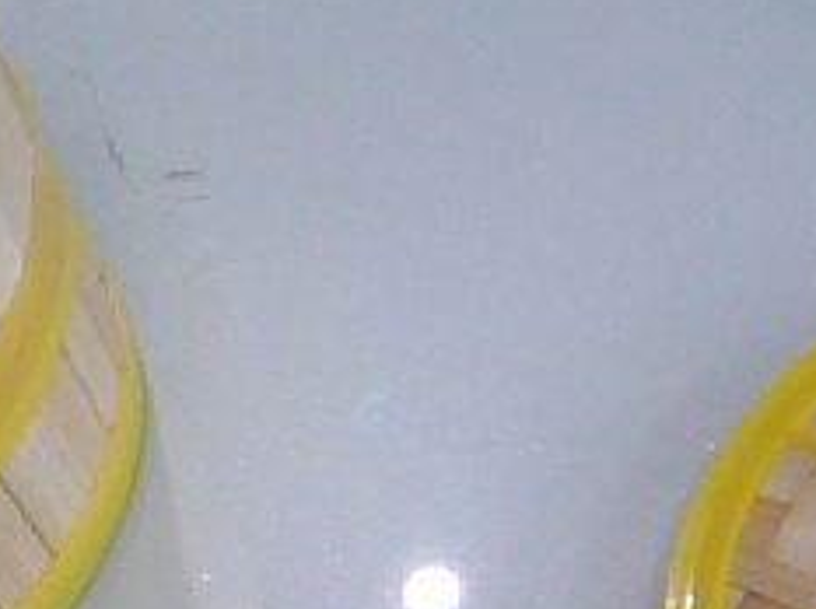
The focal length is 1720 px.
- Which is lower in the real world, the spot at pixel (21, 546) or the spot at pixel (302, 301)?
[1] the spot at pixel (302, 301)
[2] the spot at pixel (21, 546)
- 1
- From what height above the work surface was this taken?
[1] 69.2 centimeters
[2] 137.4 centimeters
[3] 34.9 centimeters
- 3
